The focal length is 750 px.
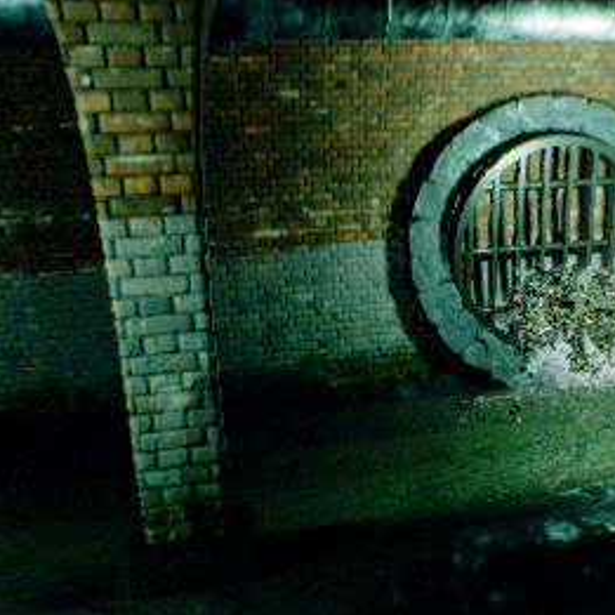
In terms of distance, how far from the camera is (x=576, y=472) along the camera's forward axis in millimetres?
6619

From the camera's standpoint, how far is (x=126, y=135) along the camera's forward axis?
3.66 meters

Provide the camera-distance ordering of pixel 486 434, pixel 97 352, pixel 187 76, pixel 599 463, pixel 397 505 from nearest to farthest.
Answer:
pixel 187 76 → pixel 397 505 → pixel 599 463 → pixel 486 434 → pixel 97 352

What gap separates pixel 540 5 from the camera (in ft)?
20.7

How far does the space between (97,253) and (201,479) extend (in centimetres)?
527

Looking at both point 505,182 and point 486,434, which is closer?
point 486,434

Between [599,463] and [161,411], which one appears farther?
[599,463]

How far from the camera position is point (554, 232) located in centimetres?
907

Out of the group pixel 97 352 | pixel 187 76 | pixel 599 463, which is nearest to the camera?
pixel 187 76

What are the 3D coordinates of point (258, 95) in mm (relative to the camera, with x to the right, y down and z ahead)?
(-457, -2186, 8294)

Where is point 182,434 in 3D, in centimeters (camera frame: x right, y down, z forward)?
(-59, 63, 375)

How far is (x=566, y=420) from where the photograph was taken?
8157 millimetres

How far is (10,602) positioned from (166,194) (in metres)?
2.13

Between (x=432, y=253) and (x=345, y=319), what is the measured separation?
1269 millimetres

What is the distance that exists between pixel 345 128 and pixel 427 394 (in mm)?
3184

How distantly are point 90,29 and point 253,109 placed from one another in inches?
192

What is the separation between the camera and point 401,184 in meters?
8.82

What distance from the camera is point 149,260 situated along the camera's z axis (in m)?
3.70

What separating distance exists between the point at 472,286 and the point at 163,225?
5931 mm

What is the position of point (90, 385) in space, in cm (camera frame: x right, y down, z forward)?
(-230, 89, 861)

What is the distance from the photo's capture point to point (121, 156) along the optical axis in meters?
3.66

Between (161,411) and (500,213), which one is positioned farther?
(500,213)

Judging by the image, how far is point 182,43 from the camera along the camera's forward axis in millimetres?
3633
